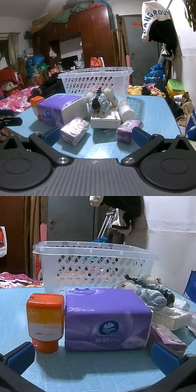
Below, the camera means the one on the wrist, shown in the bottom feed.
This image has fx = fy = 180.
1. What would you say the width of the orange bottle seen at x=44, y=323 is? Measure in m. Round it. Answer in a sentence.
My estimate is 0.05 metres.
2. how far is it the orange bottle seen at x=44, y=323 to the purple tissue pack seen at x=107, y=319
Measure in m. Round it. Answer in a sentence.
It's about 0.08 metres.
